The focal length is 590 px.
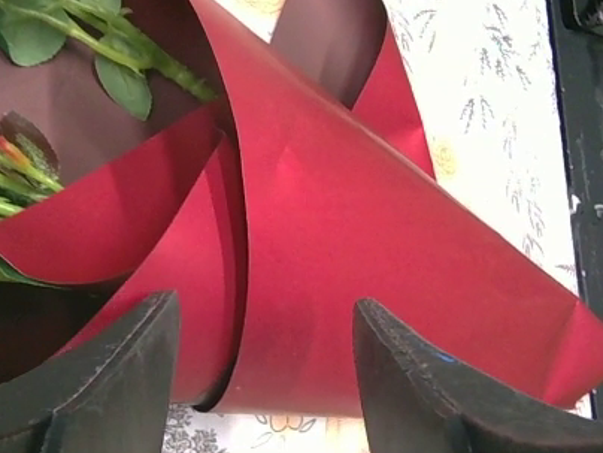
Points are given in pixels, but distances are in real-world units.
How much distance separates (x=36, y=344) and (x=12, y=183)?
57 millimetres

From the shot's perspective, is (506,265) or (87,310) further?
(506,265)

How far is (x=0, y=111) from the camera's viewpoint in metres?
0.20

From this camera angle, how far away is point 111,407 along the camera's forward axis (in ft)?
0.29

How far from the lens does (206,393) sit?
0.18 m

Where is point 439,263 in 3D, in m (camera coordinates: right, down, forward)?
(0.053, 0.014, 0.228)

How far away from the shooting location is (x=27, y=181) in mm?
177

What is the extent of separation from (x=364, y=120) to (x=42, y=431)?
217mm

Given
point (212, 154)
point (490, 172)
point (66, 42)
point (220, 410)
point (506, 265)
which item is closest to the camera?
point (212, 154)

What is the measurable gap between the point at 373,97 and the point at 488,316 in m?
0.11

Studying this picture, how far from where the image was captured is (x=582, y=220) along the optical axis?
1.306 ft

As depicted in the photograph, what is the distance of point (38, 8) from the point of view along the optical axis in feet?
0.63

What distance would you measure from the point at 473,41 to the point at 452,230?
168mm

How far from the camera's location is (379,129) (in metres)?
0.27

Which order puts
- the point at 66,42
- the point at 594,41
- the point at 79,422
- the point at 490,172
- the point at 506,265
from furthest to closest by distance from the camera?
the point at 594,41 > the point at 490,172 > the point at 506,265 > the point at 66,42 > the point at 79,422

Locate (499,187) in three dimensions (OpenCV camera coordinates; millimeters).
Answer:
(115, -22, 349)

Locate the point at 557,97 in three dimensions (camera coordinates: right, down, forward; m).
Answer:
(0.172, -0.086, 0.404)

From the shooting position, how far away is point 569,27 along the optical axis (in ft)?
1.39

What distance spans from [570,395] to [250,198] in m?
0.23

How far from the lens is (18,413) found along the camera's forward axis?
7.2cm

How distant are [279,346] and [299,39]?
151mm

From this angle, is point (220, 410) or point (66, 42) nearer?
point (220, 410)

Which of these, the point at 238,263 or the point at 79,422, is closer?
the point at 79,422
